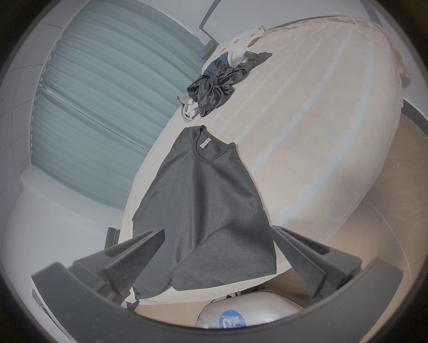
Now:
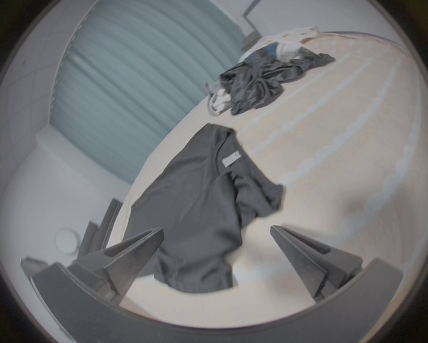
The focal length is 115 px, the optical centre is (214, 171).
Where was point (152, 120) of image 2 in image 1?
[132, 141]
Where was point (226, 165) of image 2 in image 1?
[203, 148]
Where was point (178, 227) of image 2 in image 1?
[178, 202]
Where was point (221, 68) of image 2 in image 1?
[187, 79]
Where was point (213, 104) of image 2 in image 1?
[186, 112]
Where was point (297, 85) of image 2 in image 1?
[243, 83]
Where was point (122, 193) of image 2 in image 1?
[116, 221]
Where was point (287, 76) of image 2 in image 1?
[236, 79]
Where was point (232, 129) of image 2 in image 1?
[203, 125]
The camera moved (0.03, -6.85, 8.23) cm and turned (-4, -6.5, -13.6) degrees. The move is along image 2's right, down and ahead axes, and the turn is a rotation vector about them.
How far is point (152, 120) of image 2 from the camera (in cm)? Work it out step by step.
Match in image 1: (132, 141)
Lens distortion: too large to triangulate
Depth ≈ 145.2 cm
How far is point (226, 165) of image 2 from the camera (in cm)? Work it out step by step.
Match in image 1: (203, 148)
Lens distortion: small
With the camera's turn undone = (203, 148) rotated by (4, 6.5, 13.6) degrees = (223, 139)
Parallax in y = 139 - 165 = -26 px
Pixels from centre = 139 - 171 = -32 px
Depth = (focal length * move down - pixels from centre * move ahead) / parallax = (115 * (-6.85) - (-32) * 8.23) / (-26) = (-787.75 - (-263.36)) / (-26) = -524.39 / (-26) = 20.2 cm
